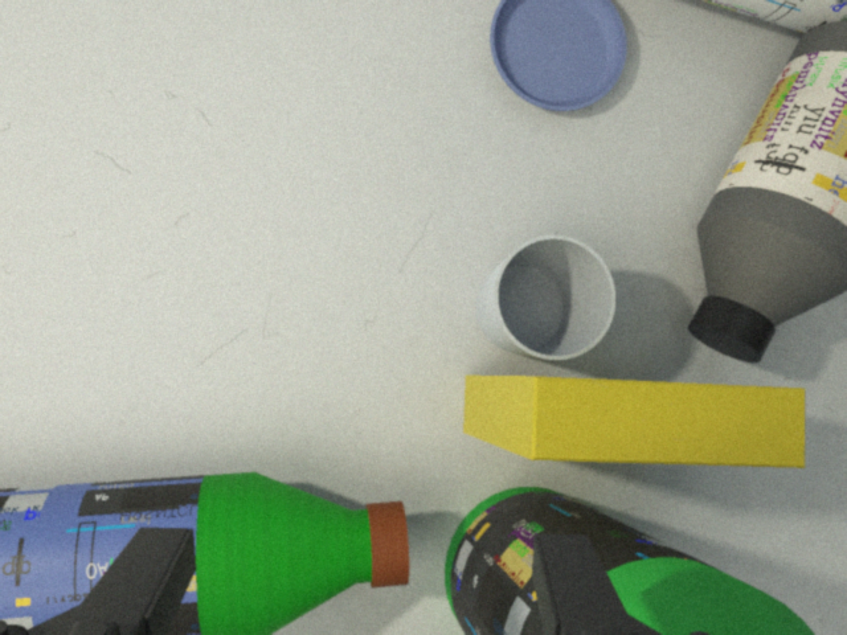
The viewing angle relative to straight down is 9 degrees.
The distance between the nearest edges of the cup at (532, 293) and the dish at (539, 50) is 2.5 inches.
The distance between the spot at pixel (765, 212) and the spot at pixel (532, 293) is 3.7 inches.
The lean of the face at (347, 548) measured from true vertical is 63 degrees.
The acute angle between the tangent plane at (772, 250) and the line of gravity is 49 degrees.
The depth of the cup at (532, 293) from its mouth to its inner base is 1.9 inches.
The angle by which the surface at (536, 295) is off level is 0 degrees.
